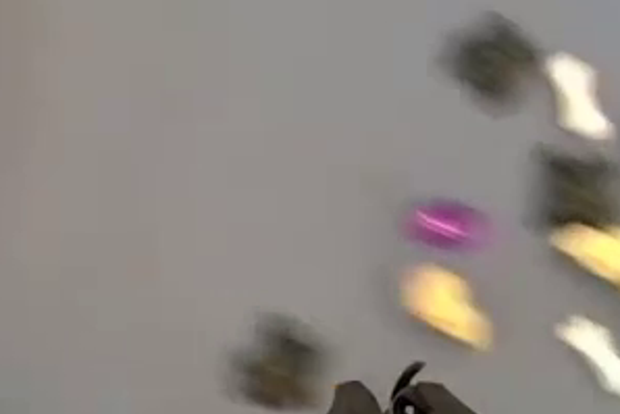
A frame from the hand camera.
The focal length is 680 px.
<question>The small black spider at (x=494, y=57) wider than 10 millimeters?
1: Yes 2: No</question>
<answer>1</answer>
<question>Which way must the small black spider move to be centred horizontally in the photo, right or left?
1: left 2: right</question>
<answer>1</answer>
